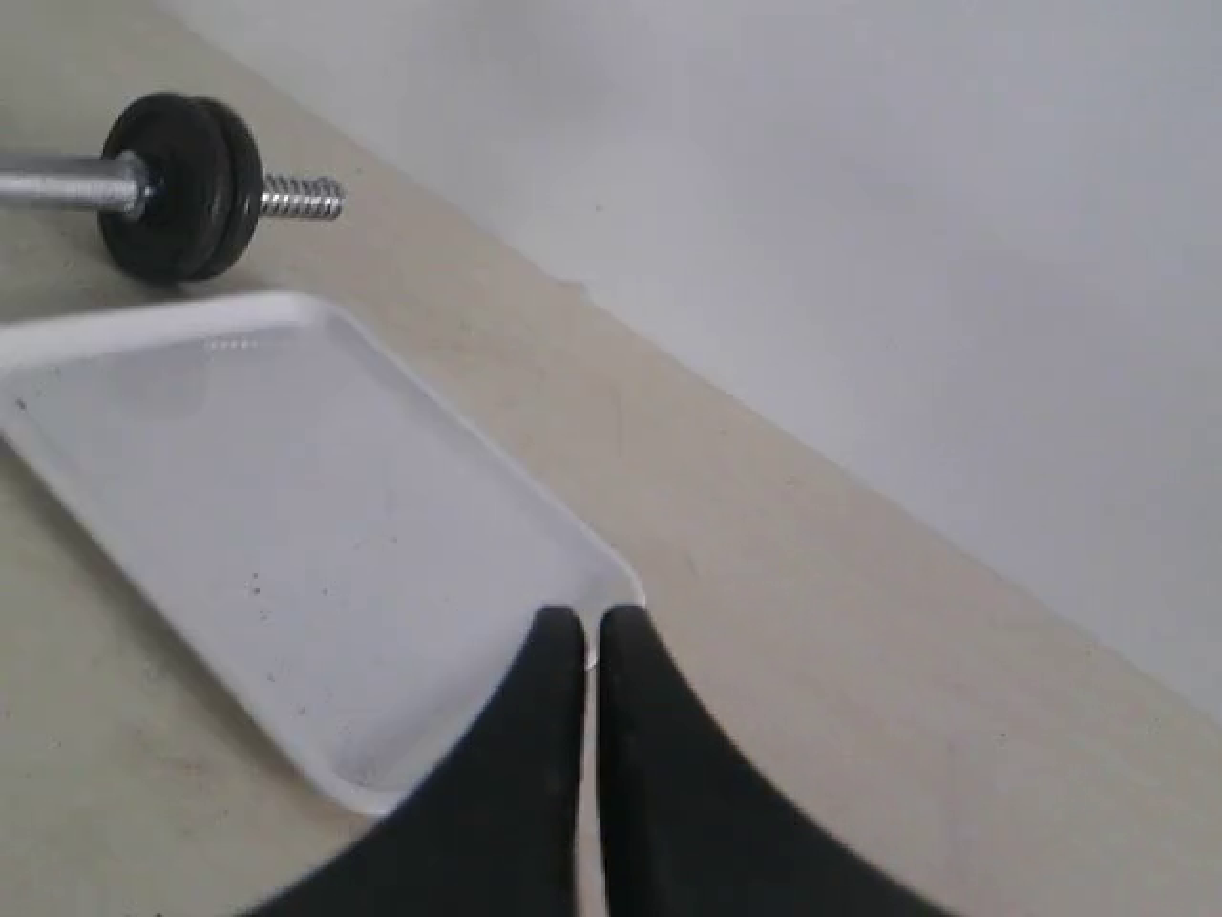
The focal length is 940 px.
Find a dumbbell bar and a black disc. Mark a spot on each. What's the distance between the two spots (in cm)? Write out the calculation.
Dumbbell bar: pixel (180, 191), depth ≈ 44.3 cm
Black disc: pixel (167, 128), depth ≈ 44.9 cm
Gap in the image plane ≈ 3.2 cm
Depth gap = 44.9 - 44.3 = 0.6 cm
Straight-line distance = √(gap in the image plane² + depth gap²) = √(3.2² + 0.6²) = 3.3 cm
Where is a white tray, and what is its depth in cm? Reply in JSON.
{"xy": [354, 558], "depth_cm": 38.0}
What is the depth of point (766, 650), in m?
0.464
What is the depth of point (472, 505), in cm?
44.3
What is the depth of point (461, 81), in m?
0.694
